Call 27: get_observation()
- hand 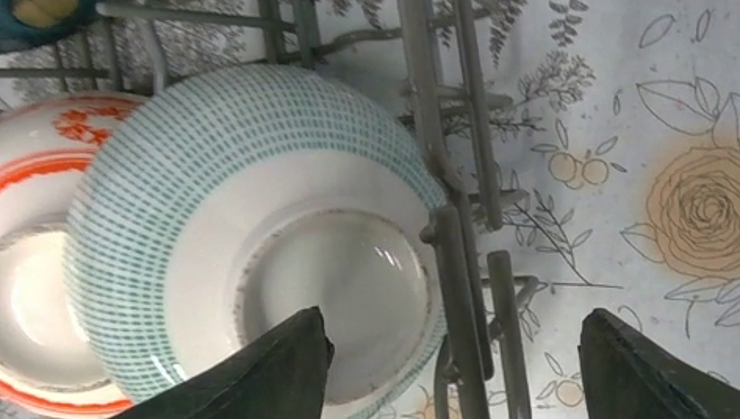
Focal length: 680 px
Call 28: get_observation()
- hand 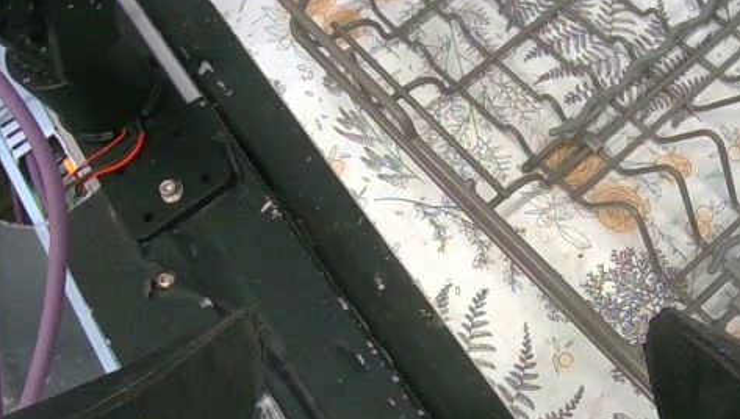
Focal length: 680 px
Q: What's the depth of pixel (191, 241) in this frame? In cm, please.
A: 41.1 centimeters
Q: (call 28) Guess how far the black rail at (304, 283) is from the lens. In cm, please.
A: 38.5 centimeters
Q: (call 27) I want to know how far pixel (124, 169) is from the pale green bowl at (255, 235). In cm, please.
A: 3.7 centimeters
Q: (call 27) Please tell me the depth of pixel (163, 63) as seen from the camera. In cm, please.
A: 27.3 centimeters
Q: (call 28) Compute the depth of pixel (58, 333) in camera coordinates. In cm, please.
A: 40.8 centimeters
